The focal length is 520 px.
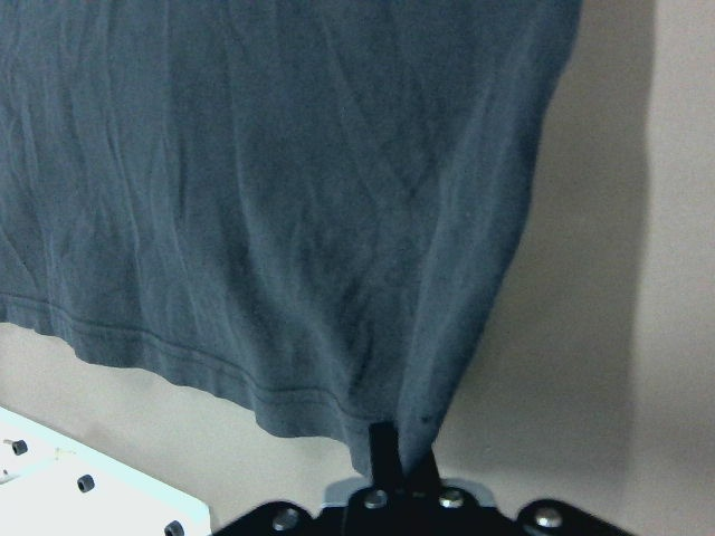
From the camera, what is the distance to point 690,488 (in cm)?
14.4

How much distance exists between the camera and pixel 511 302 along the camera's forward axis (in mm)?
158

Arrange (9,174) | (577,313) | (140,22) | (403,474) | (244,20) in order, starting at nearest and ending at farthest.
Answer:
(403,474)
(577,313)
(244,20)
(140,22)
(9,174)

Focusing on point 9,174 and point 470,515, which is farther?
point 9,174

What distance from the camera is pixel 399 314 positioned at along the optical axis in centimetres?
17.7

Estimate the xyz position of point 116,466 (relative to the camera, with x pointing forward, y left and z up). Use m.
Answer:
(0.292, 0.137, -0.113)

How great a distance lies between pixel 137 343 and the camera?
0.826 feet

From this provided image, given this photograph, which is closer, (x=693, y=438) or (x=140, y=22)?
(x=693, y=438)

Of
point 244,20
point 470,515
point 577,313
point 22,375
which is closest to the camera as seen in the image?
point 470,515

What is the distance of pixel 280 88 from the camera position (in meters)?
0.176

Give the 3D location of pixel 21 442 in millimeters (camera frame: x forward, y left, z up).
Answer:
(331, 217, -114)

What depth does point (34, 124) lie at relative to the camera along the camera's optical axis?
0.834 ft

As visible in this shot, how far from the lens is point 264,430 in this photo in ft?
0.682

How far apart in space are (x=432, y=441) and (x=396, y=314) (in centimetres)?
4.8

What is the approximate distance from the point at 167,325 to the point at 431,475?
0.514 ft

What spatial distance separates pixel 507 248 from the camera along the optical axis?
0.145m

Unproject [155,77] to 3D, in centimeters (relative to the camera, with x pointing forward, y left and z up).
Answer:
(20.1, 7.9, 7.4)

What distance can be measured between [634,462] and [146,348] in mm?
209

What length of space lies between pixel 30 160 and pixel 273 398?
183mm

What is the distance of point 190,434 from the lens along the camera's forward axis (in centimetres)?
25.6

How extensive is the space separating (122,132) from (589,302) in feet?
0.629

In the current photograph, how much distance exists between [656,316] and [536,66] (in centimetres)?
7.4

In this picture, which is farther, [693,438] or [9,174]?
[9,174]
